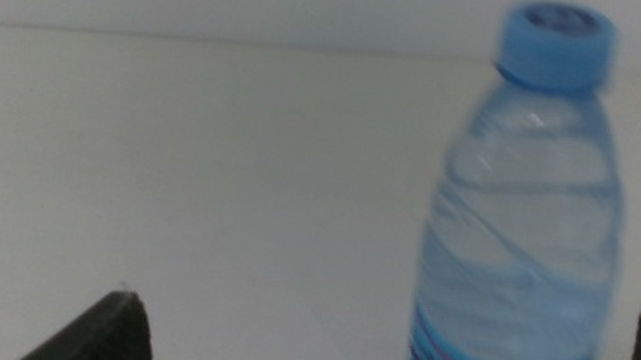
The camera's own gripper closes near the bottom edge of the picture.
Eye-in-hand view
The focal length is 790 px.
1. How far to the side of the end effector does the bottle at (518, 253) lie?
4.4 centimeters to the right
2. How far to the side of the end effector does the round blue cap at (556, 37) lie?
4.8 centimeters to the right
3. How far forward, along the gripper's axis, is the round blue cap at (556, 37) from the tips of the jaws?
about 10.6 centimeters
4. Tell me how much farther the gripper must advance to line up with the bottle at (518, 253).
about 11.2 centimeters
